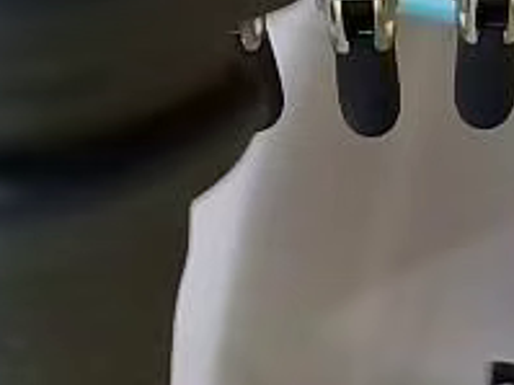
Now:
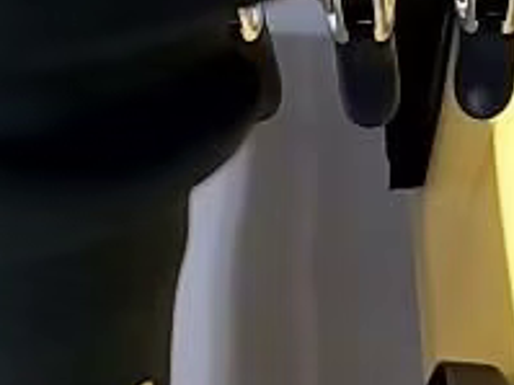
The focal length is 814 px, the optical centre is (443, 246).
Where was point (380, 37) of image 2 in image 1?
on the gripper
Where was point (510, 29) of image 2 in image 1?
on the gripper
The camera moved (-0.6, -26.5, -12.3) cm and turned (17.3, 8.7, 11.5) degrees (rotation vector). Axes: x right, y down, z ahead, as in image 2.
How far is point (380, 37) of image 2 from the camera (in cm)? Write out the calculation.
Match in image 1: it moves with the camera, so can't triangulate
Depth ≈ 17.0 cm
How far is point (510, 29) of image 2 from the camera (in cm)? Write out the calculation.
Match in image 1: it moves with the camera, so can't triangulate
Depth ≈ 17.1 cm
